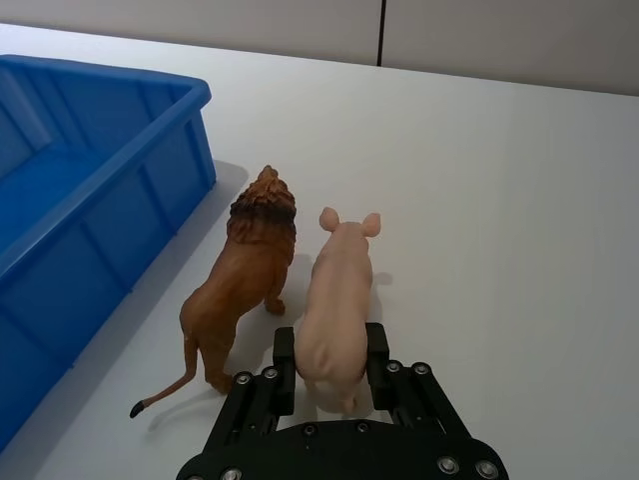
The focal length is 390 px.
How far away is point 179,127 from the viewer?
0.744ft

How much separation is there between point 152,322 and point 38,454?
72 mm

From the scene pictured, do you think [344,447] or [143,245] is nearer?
[344,447]

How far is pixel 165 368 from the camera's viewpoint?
19.5 cm

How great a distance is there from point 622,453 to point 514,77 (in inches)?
13.50

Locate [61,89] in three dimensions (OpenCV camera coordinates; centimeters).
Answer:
(-18.5, -10.9, 28.0)

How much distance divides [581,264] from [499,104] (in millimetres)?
188

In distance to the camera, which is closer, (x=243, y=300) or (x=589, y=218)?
(x=243, y=300)

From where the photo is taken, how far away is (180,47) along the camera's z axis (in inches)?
18.16

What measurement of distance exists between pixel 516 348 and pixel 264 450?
0.487 ft

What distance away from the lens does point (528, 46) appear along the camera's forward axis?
0.364 meters

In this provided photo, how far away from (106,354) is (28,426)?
0.041 meters

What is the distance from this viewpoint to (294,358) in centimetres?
15.8

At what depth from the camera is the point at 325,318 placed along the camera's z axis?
6.35 inches

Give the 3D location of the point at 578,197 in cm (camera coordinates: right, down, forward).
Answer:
(18.1, -3.0, 27.1)

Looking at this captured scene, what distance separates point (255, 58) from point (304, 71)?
65mm

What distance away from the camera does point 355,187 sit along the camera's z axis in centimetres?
28.7

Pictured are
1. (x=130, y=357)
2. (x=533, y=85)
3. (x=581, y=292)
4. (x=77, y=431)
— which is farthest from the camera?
(x=533, y=85)

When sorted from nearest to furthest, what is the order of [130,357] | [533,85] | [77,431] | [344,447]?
[344,447] < [77,431] < [130,357] < [533,85]

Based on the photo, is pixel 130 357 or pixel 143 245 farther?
pixel 143 245

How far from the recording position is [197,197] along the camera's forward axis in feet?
0.887

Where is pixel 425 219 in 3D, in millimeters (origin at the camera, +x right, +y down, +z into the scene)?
(72, -14, 263)

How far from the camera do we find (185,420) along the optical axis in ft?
0.584
